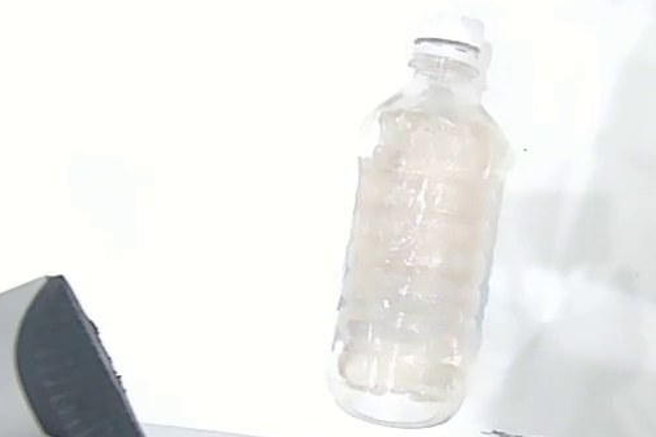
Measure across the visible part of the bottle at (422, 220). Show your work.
Real size: about 6.3 cm
Endpoints: (355, 211), (495, 231)
Apparent size = sqrt((495 - 355)^2 + (231 - 211)^2) = 141 px
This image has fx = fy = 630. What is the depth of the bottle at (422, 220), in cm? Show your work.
Depth = focal length * real size / apparent size = 630 * 6.3 / 141 = 28.1 cm
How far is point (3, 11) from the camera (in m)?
0.309
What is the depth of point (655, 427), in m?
0.338
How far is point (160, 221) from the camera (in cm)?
32.8
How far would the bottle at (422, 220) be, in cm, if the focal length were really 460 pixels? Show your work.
Depth = focal length * real size / apparent size = 460 * 6.3 / 141 = 20.6 cm
